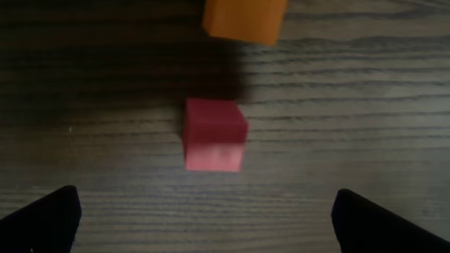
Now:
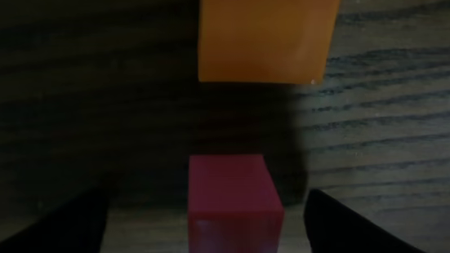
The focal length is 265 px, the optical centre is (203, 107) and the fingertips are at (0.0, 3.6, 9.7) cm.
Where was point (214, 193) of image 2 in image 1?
[206, 114]
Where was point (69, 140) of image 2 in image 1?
[105, 79]
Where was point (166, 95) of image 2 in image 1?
[176, 51]
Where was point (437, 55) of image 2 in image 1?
[342, 45]
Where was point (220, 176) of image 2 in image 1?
[208, 108]
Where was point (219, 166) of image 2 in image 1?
[206, 104]
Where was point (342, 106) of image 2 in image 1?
[288, 72]
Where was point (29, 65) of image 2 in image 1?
[88, 21]
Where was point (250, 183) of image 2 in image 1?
[227, 112]
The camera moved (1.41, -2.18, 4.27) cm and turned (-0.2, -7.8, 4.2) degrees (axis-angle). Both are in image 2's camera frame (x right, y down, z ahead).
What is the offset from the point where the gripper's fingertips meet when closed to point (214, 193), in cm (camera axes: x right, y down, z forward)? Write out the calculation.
Same point in image 1: (206, 114)
Lens distortion: small
With the camera's turn undone = (206, 114) rotated by (0.2, 7.8, -4.2) degrees = (243, 112)
Disparity in y = 112 - 193 = -81 px
Pixels from centre = 112 - 107 = 5 px
Depth = (focal length · move down - pixels from centre · move ahead) / disparity = (265 · (-2.18) - 5 · 4.27) / (-81) = (-577.7 - 21.35) / (-81) = -599.05 / (-81) = 7.4 cm
Right of the camera = (x - centre x) · depth / focal length = (214 - 203) · 7.4 / 265 = 0.3 cm
Down from the camera = (y - centre y) · depth / focal length = (193 - 107) · 7.4 / 265 = 2.4 cm
Offset = (right, down, depth) - fingertips = (0.3, 2.4, 7.4) - (0.0, 3.6, 9.7) = (0.3, -1.2, -2.3) cm
Is that point where the fingertips would close? no
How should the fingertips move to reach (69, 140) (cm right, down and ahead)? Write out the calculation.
Same point in image 1: (105, 79)
Lens distortion: small
With the camera's turn undone = (105, 79) rotated by (0.2, 7.8, -4.2) degrees = (143, 85)
Disparity in x = 143 - 69 = 74 px
Pixels from centre = 143 - 203 = -60 px
Depth = (focal length · move right - pixels from centre · move ahead) / disparity = (265 · 1.41 - (-60) · 4.27) / 74 = (373.65 - (-256.2)) / 74 = 629.85 / 74 = 8.5 cm
Right of the camera = (x - centre x) · depth / focal length = (69 - 203) · 8.5 / 265 = -4.3 cm
Down from the camera = (y - centre y) · depth / focal length = (140 - 107) · 8.5 / 265 = 1.1 cm
Offset = (right, down, depth) - fingertips = (-4.3, 1.1, 8.5) - (0.0, 3.6, 9.7) = (-4.3, -2.5, -1.2) cm
Is that point where the fingertips would close? no
